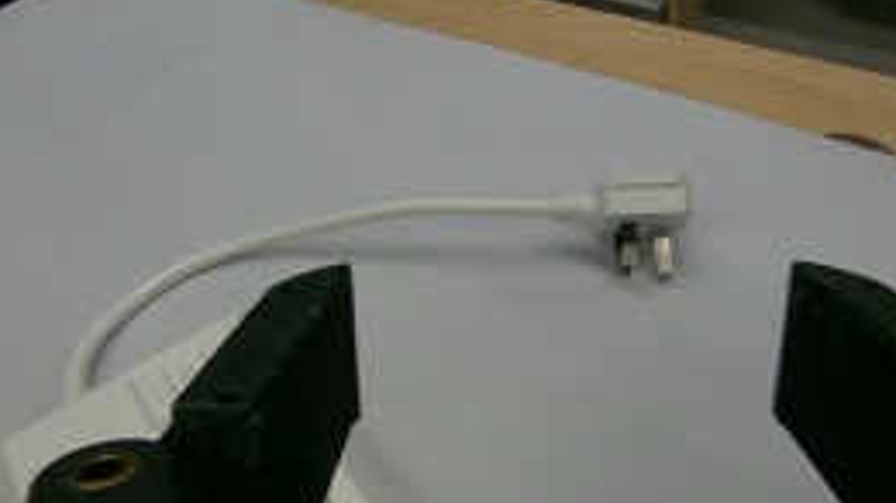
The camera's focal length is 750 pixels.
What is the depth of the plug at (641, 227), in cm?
28.9
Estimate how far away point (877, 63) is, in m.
1.389
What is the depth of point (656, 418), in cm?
25.4
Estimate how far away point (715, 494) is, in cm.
23.4
